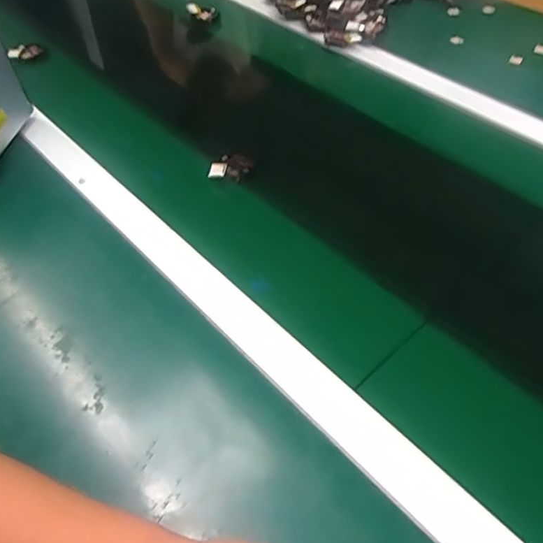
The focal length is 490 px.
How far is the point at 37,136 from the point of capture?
625 millimetres

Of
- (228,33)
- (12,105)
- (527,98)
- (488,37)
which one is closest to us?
(12,105)

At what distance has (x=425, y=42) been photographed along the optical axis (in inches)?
29.76

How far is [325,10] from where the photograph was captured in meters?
0.771

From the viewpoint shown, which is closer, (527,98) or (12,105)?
(12,105)

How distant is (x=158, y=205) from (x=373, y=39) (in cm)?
41.4

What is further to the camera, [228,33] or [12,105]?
[228,33]

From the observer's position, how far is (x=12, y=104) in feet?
1.888

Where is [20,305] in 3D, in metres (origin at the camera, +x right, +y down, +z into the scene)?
(-0.234, 0.032, 0.450)

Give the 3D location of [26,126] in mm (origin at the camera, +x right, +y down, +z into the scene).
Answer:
(-306, -180, 607)

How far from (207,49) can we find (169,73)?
0.516 ft

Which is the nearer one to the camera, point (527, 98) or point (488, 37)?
point (527, 98)

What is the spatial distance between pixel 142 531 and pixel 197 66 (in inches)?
62.21

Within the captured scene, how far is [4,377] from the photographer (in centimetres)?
40.6

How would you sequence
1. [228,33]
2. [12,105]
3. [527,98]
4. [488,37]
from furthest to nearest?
[228,33], [488,37], [527,98], [12,105]

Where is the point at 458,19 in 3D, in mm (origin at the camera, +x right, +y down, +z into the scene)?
(295, -399, 805)

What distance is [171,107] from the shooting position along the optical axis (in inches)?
68.60

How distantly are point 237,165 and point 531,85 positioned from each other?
1.455 ft

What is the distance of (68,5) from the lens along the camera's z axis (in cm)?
128.3

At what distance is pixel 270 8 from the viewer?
80.4 cm

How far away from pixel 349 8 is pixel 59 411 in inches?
27.55

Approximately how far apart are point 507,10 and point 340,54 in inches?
12.31

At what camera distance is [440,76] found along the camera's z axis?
72.8 centimetres
